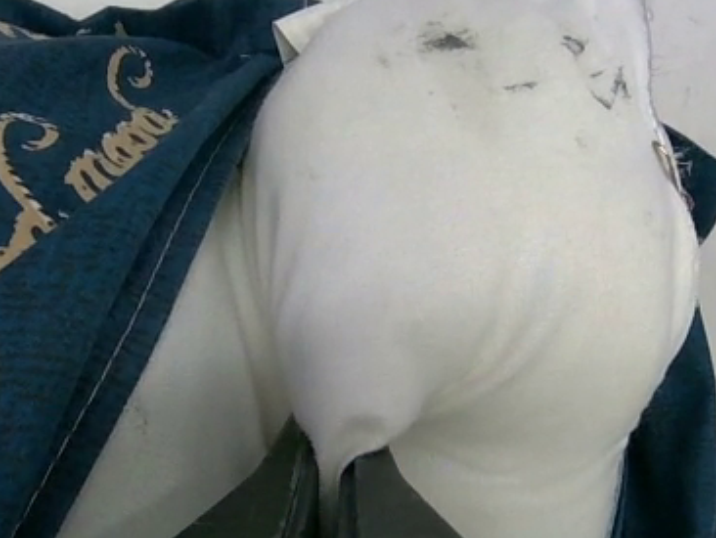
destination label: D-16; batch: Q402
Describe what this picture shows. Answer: A dark gripper is pinching a bulging piece of soft material, with printed fabric lying around it.
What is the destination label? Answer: D-16
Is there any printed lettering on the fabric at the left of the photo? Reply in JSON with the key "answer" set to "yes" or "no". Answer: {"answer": "yes"}
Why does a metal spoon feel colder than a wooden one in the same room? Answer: Metal conducts heat away from your hand faster than wood does.
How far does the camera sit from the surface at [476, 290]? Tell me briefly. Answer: About 14.7 centimeters from the camera.
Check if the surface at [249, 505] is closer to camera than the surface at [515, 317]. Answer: yes
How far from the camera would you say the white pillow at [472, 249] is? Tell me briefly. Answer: Close to 14.8 centimeters.
